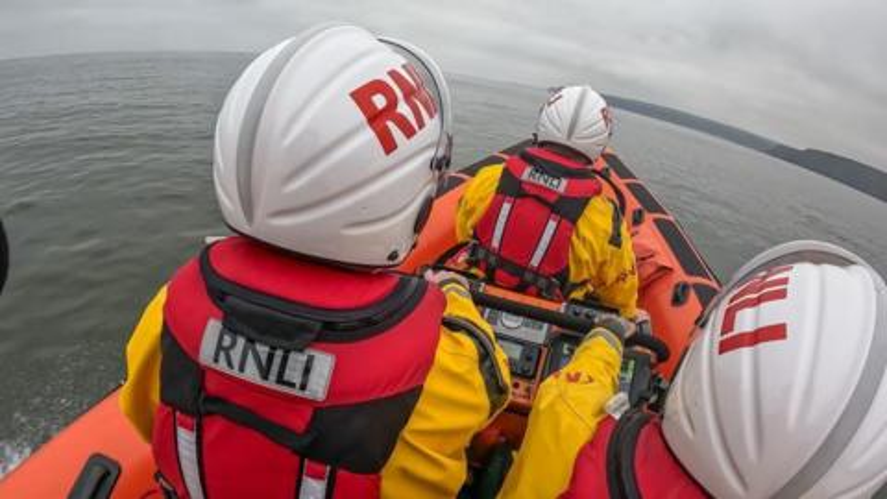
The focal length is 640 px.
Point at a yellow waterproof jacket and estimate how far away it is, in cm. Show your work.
Position in the image: (584, 244)
Edges: (466, 187), (636, 279)
Span in pixels = √((636 - 466)² + (279 - 187)²) = 193 px
Physical span ≈ 61.9 cm
Depth = focal length · physical span / span in pixels = 640 · 61.9 / 193 = 205.3 cm
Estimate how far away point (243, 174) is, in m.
0.90
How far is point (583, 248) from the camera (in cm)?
199.0
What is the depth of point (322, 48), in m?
0.94
